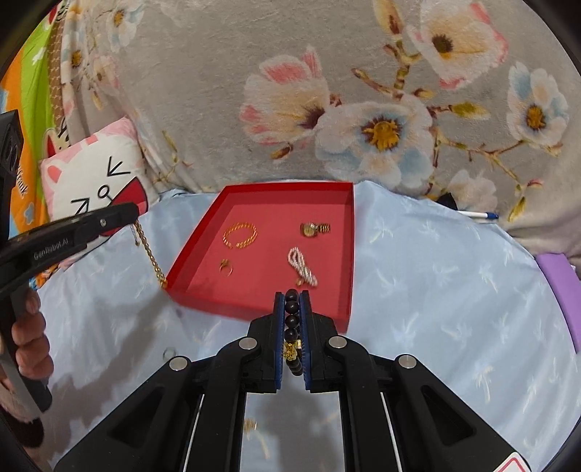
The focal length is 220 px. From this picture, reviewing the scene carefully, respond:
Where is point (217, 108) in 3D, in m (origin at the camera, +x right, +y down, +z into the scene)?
(-0.149, -0.270, 0.372)

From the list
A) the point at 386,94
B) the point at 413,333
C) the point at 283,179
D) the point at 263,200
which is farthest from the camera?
the point at 283,179

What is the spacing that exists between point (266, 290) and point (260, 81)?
0.343 m

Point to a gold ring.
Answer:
[225,264]

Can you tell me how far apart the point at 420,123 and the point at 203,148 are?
1.482ft

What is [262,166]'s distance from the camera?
466 millimetres

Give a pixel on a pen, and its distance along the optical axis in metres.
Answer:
[478,215], 0.343 metres

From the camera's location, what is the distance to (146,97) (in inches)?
14.44

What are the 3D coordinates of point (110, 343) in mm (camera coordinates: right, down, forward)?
(-278, 152, 235)

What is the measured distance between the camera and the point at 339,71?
0.266m

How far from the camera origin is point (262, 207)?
0.427 meters

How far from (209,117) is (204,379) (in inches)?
18.65

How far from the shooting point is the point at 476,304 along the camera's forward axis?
229 millimetres

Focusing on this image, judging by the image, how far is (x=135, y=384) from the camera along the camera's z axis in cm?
19.2

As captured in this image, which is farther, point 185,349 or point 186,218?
point 186,218

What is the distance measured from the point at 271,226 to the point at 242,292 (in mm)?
135

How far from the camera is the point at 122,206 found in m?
0.141

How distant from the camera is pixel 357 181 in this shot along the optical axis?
0.426 m

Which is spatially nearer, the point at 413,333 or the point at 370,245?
the point at 413,333
